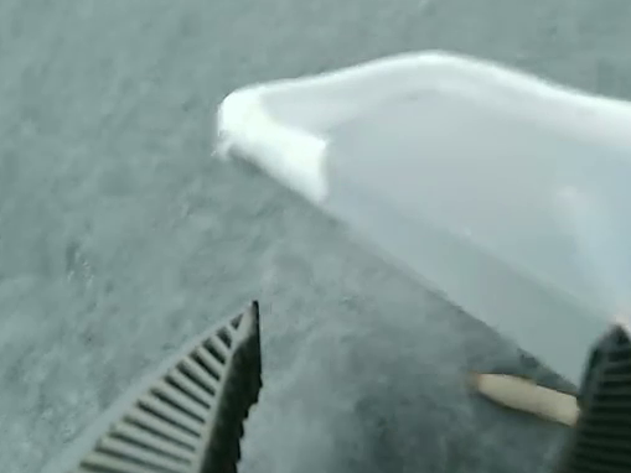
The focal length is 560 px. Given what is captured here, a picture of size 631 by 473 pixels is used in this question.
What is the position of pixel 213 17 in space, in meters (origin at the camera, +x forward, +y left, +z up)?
(0.309, 0.055, 0.118)

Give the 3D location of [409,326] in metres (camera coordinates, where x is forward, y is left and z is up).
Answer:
(0.217, -0.037, -0.035)

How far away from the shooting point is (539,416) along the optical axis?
0.198 m

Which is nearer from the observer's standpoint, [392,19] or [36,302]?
[36,302]

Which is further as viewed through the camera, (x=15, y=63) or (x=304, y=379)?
(x=15, y=63)

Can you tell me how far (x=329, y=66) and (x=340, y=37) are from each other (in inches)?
0.88

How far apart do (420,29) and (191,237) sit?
170 millimetres

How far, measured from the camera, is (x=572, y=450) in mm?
83

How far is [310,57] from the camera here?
294 millimetres

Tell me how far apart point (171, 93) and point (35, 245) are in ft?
0.324

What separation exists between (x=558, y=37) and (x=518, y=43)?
0.073 ft

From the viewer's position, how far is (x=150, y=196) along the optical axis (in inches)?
9.78

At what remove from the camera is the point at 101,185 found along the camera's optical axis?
0.251 m

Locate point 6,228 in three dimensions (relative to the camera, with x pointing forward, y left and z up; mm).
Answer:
(240, 132, 3)

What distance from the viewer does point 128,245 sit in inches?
9.26

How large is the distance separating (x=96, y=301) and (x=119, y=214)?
4.1 centimetres

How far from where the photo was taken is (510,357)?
0.210 metres

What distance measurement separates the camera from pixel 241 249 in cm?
23.4

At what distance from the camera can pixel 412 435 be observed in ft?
0.645

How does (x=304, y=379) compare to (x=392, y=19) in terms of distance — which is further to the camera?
(x=392, y=19)

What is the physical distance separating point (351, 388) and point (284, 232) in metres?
0.072
